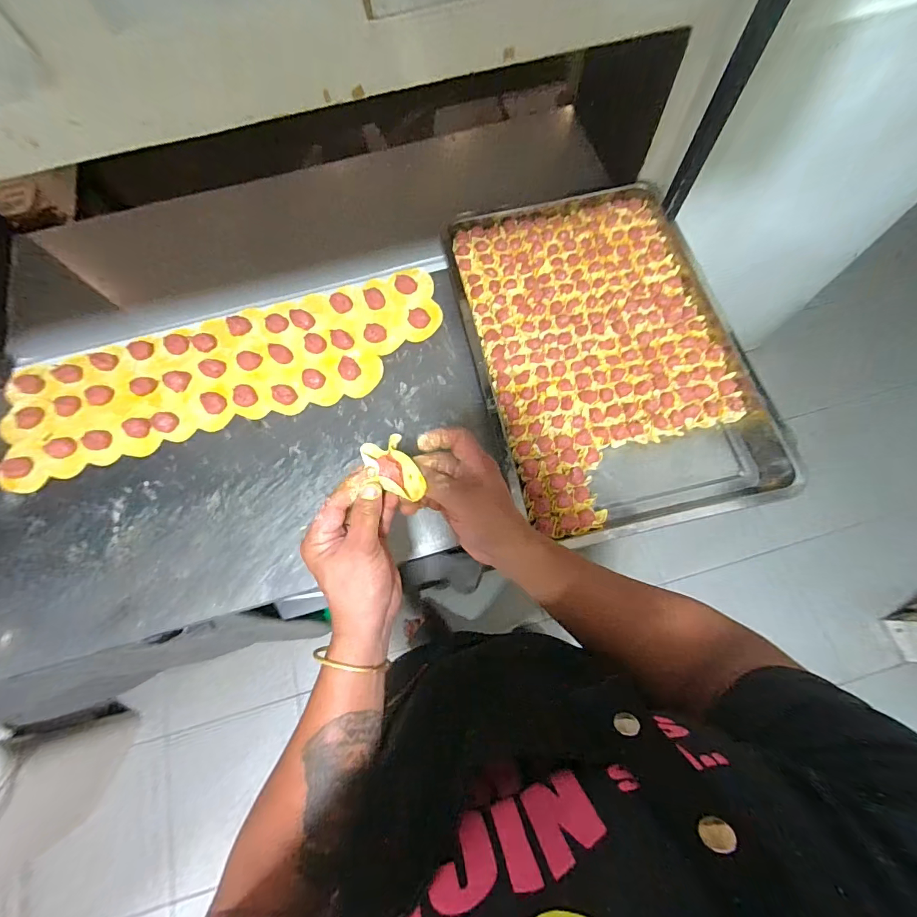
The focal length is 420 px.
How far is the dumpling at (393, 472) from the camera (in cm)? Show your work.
Endpoints: (361, 445), (423, 498)
Physical size ≈ 7.6 cm
Size in pixels = √((423 - 361)² + (498 - 445)²) = 82 px
Depth = focal length × physical size / size in pixels = 420 × 7.6 / 82 = 38.9 cm
